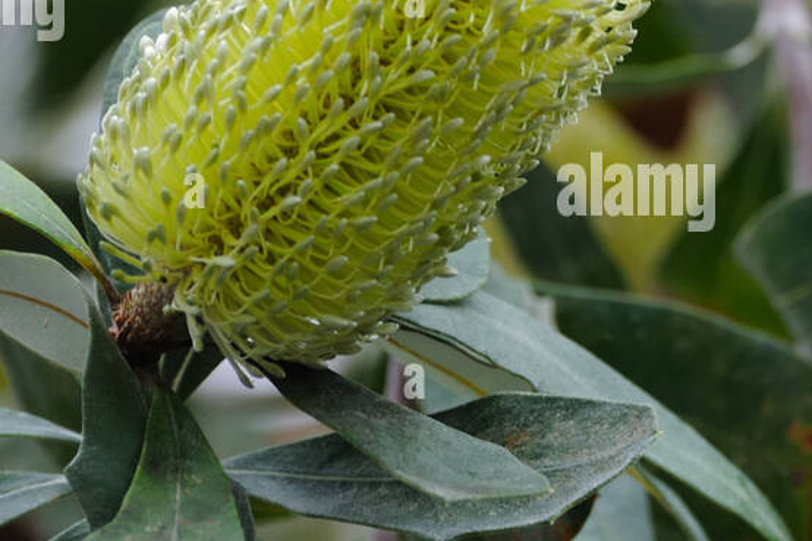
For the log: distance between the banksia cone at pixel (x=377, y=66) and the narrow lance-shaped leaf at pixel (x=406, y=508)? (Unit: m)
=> 0.071 m.
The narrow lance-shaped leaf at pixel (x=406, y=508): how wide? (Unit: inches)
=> 0.8 in.
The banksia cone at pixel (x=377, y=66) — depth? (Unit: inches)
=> 14.9 in.
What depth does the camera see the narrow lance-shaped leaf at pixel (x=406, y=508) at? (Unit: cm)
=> 39.7 cm.
